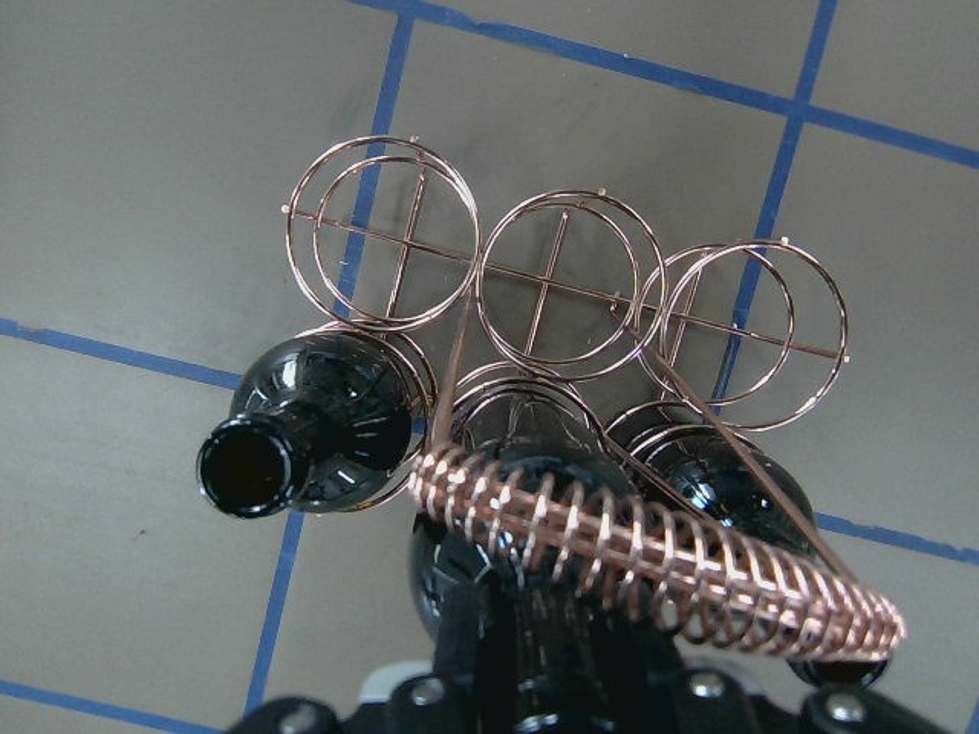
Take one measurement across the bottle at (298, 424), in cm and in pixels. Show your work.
Actual size ≈ 6.6 cm
Endpoints: (239, 388), (389, 479)
Size in pixels = √((389 − 239)² + (479 − 388)²) = 175 px
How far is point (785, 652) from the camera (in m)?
0.125
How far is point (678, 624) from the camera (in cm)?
12.7
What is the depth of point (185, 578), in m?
0.454
